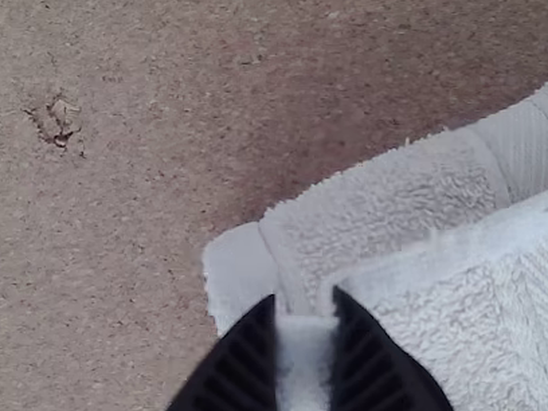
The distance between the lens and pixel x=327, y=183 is 182 millimetres.
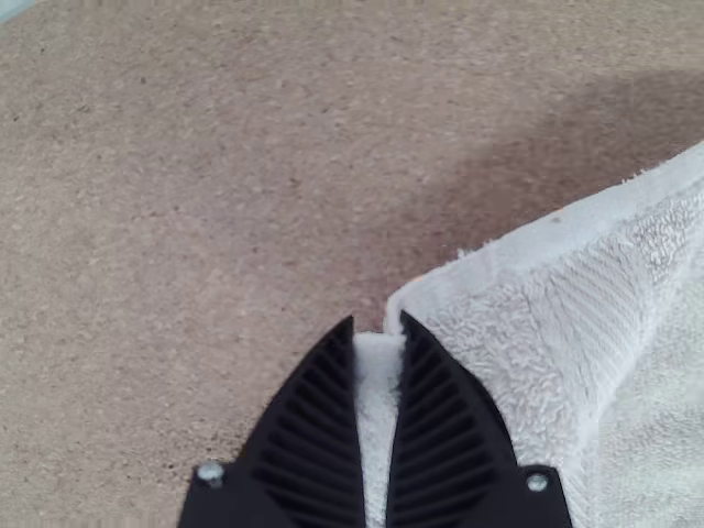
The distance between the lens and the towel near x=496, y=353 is 132 millimetres.
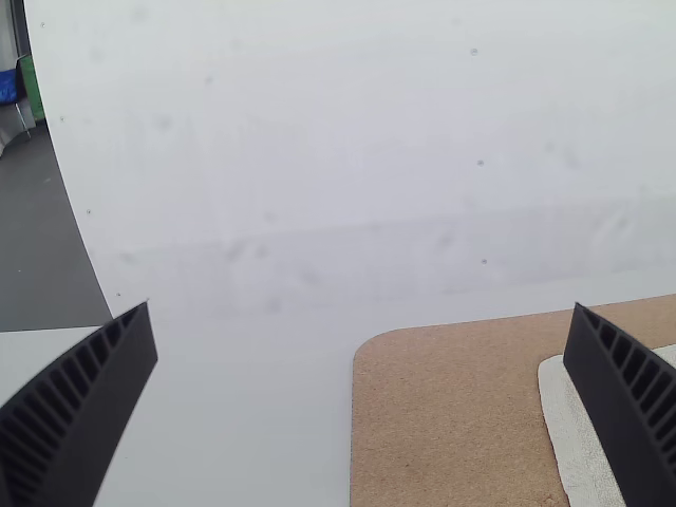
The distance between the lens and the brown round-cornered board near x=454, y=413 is 386 millimetres.
